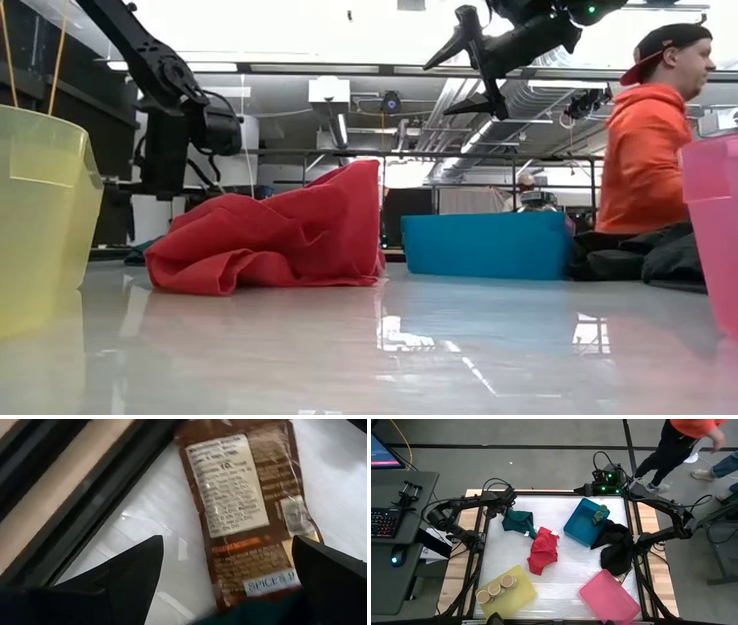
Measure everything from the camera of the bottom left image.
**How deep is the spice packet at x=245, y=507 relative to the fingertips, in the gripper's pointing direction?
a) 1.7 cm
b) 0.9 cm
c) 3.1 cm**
c)

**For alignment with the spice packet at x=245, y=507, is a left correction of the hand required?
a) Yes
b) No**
b)

